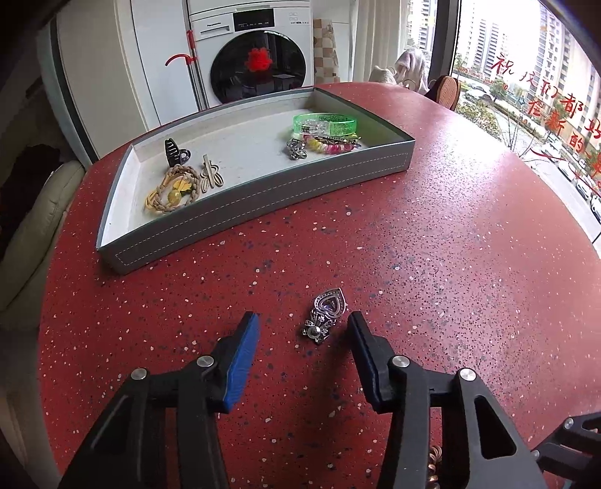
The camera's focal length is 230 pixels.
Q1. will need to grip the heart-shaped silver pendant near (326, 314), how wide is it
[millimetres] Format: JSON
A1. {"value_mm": 16}

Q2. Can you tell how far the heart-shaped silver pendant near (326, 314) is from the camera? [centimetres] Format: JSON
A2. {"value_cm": 12.6}

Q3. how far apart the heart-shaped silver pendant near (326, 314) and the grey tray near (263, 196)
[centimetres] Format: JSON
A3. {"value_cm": 9.4}

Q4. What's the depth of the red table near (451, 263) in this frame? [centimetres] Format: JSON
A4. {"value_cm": 14.9}

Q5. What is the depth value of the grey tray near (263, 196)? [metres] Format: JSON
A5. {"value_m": 0.162}

